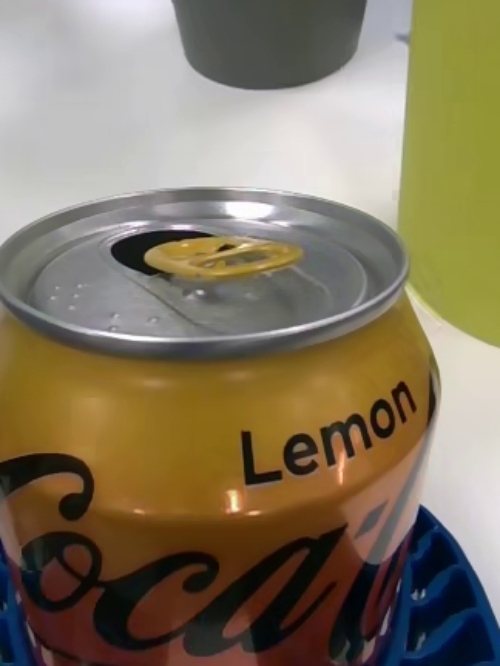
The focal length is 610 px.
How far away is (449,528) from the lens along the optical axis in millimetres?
291

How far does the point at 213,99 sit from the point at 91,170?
0.422 feet

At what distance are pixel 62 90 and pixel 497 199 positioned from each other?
417 millimetres

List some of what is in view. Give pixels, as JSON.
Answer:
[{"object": "orange-red metal drink can", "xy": [212, 469]}]

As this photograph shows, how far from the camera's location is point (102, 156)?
1.549 ft

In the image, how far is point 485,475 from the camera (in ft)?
1.005

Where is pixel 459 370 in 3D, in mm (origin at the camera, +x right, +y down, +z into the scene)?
(114, 20, 341)

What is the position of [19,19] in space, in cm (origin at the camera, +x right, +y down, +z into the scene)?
(-24.9, -34.0, 62.3)

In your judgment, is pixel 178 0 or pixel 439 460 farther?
pixel 178 0

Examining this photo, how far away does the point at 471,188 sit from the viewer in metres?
0.281

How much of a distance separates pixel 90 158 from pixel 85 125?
0.154ft

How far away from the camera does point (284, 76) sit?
1.648ft

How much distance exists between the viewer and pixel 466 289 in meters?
0.331

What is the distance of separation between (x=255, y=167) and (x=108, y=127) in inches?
5.44

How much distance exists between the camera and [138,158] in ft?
1.539

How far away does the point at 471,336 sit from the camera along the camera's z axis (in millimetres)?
354

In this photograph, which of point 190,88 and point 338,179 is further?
point 190,88

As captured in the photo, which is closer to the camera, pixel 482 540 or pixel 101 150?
pixel 482 540
